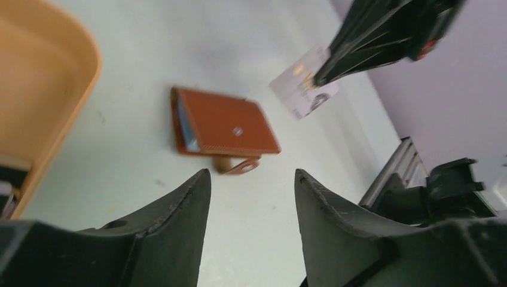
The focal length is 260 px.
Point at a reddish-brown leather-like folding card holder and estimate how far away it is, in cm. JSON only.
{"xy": [222, 130], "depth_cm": 24.2}
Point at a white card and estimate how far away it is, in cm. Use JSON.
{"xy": [301, 97], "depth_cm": 23.4}
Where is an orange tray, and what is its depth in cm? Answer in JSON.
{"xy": [49, 55], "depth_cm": 18.9}
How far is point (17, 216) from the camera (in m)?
0.124
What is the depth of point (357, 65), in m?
0.226
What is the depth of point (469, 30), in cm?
56.3
